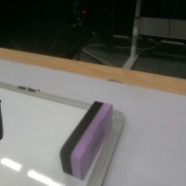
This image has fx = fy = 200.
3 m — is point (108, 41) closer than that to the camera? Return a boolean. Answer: True
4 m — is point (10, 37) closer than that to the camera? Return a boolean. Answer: True
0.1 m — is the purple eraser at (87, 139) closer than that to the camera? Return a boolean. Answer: False
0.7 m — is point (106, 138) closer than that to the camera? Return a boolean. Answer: True
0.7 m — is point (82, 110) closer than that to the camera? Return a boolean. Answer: True
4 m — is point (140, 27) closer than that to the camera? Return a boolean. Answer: True
